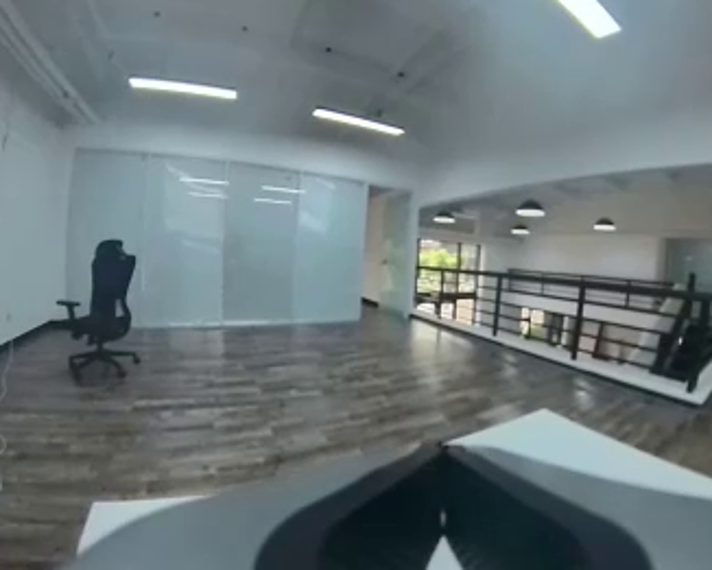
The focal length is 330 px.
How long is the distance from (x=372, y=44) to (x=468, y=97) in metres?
1.553

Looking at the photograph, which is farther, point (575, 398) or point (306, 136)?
point (306, 136)

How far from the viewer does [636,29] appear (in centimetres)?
181.1

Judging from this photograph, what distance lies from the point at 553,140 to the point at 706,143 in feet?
5.067

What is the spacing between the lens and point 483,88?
12.051ft

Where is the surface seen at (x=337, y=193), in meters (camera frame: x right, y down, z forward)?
(-0.289, -1.328, 4.759)

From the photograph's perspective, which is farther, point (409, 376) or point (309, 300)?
point (309, 300)

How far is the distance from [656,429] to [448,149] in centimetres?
428.6

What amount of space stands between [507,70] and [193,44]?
3.610 metres

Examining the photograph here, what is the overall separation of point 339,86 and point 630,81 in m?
3.399

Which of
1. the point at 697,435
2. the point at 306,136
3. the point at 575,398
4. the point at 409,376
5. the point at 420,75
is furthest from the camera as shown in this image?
the point at 306,136

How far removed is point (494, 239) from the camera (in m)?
5.087

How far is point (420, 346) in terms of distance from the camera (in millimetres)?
3748

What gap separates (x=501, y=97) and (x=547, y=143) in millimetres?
1006

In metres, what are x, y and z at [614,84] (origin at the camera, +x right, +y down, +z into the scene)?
(2.295, -1.918, 2.176)

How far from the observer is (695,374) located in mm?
1792

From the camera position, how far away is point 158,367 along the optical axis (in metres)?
2.710

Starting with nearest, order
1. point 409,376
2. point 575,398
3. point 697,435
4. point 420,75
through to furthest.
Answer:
point 697,435
point 575,398
point 409,376
point 420,75

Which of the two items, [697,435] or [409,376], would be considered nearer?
[697,435]

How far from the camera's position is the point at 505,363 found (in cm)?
310.5

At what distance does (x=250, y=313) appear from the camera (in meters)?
4.422

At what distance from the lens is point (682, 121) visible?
1.689 m

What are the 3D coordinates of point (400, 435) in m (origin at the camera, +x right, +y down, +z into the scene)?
(0.244, 0.906, 1.862)
